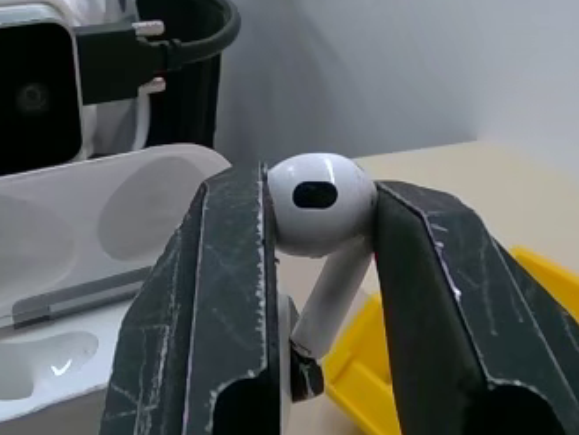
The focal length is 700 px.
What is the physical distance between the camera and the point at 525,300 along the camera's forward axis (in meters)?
0.070

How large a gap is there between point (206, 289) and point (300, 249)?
34mm

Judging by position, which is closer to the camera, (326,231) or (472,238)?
(472,238)

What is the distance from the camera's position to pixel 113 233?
0.146m

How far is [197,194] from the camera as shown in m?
0.086

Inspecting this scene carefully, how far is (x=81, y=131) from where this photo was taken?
17.7 centimetres

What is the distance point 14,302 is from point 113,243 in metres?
0.023

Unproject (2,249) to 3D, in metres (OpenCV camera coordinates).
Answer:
(-0.054, 0.006, 0.132)

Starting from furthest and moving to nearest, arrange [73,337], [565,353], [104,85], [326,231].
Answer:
[104,85] → [73,337] → [326,231] → [565,353]

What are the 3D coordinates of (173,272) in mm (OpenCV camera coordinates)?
(-12, 5, 71)

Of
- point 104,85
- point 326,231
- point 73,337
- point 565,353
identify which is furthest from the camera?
point 104,85

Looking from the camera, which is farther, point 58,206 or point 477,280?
point 58,206

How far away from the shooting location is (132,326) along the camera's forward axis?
0.216ft

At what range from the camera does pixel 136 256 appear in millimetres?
147

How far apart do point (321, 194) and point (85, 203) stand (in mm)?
65

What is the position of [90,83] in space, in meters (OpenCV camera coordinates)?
(-0.053, -0.036, 0.184)

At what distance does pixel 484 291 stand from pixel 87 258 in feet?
0.304

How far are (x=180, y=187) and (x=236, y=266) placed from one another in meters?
0.090

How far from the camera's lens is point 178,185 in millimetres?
157

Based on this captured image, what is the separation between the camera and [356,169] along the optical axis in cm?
10.2

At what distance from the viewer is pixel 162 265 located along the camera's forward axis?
0.237 ft

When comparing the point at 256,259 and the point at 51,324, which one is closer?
the point at 256,259
